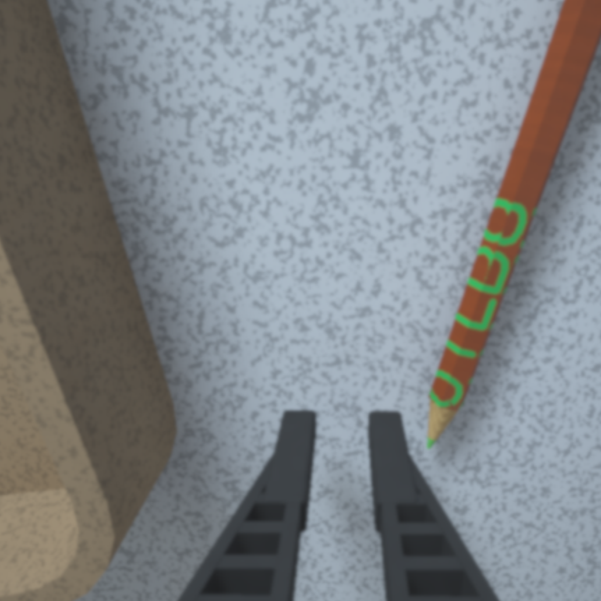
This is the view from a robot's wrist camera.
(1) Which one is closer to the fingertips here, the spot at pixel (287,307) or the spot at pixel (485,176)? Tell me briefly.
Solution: Go with the spot at pixel (287,307).
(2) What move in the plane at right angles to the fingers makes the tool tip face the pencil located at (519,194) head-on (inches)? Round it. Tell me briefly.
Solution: Shift it 2 inches to the right and 2 inches up.
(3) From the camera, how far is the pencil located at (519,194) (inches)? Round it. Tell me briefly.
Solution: 4 inches or so.
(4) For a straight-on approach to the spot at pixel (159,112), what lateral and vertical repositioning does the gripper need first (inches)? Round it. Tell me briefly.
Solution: I'd say 2 inches to the left and 3 inches up.
